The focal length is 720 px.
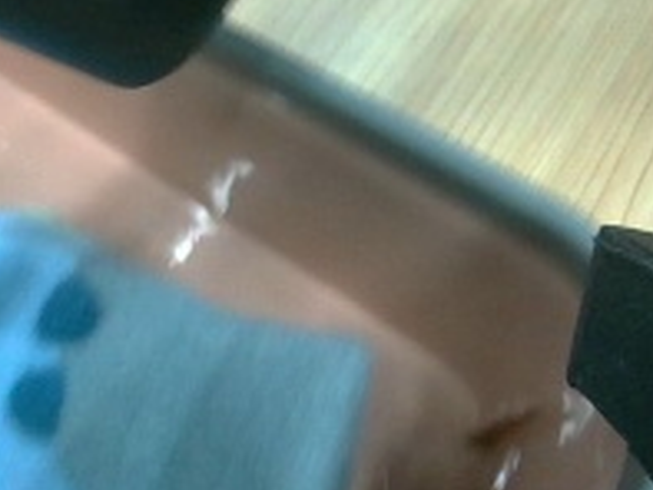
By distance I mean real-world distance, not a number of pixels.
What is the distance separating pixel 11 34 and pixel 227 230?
0.162 metres

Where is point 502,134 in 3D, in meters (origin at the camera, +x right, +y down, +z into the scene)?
(0.054, -0.035, 0.240)

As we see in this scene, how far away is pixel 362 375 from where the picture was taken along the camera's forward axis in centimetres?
20.7

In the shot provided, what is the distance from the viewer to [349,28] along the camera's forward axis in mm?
255

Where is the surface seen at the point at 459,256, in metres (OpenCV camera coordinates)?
(0.027, 0.002, 0.157)

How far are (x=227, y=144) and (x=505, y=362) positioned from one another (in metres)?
0.087

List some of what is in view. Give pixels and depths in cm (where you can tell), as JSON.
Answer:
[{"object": "blue cloth", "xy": [154, 465]}, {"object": "pink tray", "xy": [419, 173], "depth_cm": 14.2}]

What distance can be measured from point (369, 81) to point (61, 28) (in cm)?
19.1

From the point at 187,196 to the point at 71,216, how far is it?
0.039 metres

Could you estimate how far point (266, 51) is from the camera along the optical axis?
151mm

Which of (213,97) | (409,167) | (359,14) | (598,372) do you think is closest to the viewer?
(598,372)

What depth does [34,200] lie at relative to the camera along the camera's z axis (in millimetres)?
226

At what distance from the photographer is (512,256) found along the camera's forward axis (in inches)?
5.62

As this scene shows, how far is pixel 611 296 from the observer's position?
0.322 feet

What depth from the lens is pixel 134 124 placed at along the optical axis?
221 millimetres

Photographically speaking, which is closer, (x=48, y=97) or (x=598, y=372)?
(x=598, y=372)

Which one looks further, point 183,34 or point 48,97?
point 48,97

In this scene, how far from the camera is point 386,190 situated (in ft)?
0.506
